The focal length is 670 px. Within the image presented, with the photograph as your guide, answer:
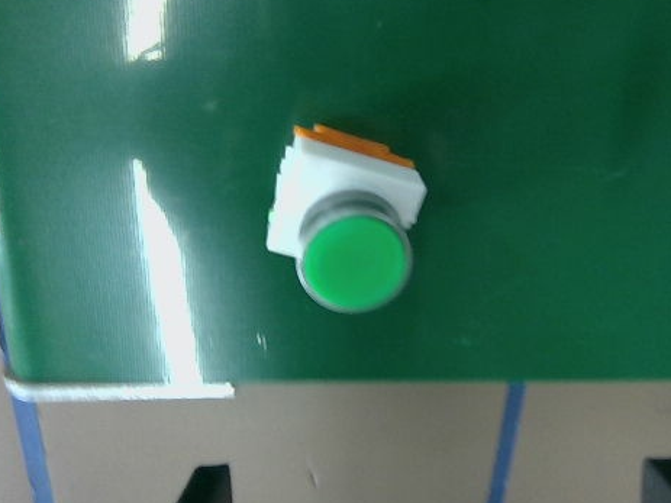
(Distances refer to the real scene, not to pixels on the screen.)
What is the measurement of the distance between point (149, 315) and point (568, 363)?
15.2cm

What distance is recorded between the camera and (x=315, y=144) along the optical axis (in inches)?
7.69

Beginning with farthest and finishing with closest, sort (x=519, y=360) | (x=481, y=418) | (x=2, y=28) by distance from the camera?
(x=481, y=418) → (x=519, y=360) → (x=2, y=28)

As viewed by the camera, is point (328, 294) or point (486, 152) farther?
point (486, 152)

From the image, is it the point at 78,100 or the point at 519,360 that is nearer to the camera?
the point at 78,100

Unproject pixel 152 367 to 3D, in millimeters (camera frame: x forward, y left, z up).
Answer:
(239, 63, -40)

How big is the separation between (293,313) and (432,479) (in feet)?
0.597

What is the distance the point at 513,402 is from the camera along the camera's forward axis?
346mm

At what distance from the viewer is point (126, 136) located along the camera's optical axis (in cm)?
20.6

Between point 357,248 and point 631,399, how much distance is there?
23.6 cm

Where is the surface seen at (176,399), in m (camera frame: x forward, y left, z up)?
(0.336, 0.077, -0.072)

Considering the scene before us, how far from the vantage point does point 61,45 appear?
19.3 centimetres

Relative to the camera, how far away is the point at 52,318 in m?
0.230

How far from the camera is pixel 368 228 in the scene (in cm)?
18.3

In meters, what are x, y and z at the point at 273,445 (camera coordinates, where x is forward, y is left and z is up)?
(0.352, 0.032, -0.100)

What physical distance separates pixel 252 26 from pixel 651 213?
14.6 cm

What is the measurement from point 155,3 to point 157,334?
0.353 ft

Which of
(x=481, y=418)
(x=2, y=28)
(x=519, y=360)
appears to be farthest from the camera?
(x=481, y=418)

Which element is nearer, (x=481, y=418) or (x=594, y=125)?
(x=594, y=125)

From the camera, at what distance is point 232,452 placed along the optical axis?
0.353 m

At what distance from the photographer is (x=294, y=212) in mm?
199

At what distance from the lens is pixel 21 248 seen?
219 mm

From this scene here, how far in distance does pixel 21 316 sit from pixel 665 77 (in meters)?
0.223
